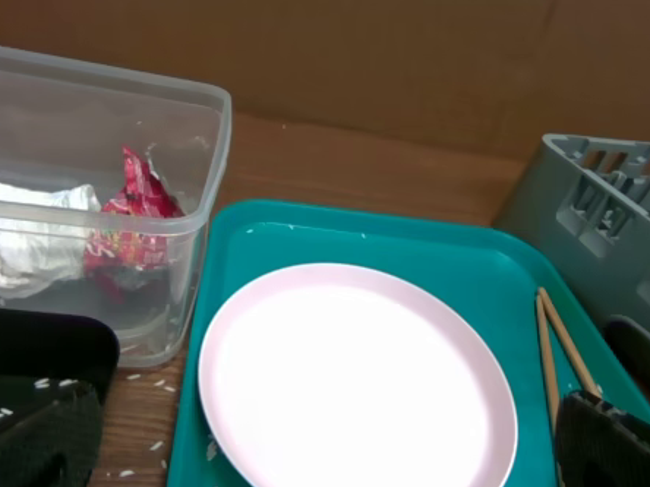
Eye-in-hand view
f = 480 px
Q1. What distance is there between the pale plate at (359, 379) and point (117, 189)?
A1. approximately 25.1 centimetres

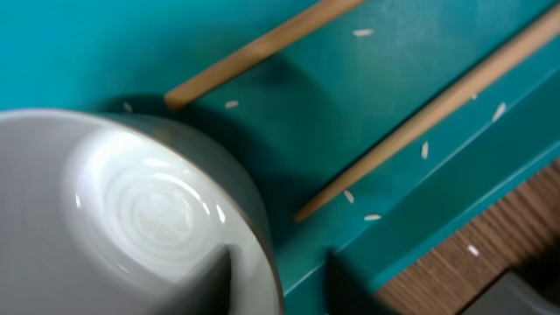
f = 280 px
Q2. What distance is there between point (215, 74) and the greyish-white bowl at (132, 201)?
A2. approximately 7.2 centimetres

